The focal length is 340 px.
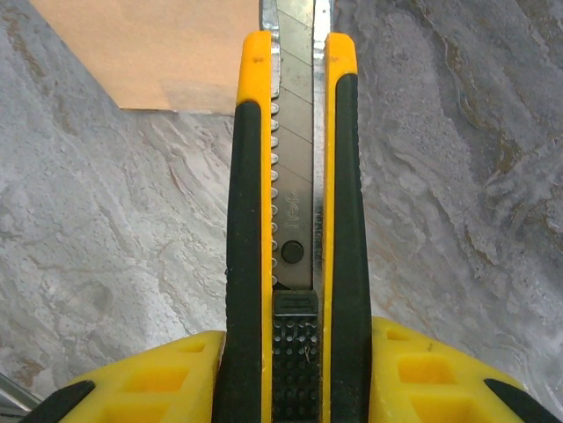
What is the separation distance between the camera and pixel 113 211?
0.26 meters

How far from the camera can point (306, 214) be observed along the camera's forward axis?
0.276ft

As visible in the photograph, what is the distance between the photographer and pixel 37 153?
25.9cm

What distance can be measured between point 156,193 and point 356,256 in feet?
0.72

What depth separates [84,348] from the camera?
24.5cm

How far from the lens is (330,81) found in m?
0.08

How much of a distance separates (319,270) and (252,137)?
3.4 centimetres

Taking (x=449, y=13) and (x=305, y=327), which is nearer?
(x=305, y=327)

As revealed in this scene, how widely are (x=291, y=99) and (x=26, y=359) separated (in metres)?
0.28

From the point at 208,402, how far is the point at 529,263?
30.2 cm

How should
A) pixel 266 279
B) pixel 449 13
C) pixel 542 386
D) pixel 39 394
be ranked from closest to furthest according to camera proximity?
1. pixel 266 279
2. pixel 39 394
3. pixel 542 386
4. pixel 449 13

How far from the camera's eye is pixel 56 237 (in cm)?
25.3

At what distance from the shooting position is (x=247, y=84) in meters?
0.08

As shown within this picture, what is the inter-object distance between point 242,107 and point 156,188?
0.667 feet

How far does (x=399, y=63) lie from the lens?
289mm

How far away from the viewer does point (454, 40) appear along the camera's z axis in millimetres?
296

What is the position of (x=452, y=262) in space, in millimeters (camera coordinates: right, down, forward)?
(136, 40, 273)

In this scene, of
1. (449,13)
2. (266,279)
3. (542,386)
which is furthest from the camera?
(449,13)

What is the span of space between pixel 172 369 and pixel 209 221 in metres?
0.20

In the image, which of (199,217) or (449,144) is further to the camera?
(449,144)

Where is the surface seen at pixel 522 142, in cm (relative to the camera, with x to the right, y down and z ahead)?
(20.4, -5.9, 28.9)

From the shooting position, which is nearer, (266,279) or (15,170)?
(266,279)

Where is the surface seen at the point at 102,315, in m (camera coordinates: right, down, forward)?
(-0.131, 0.076, 0.249)
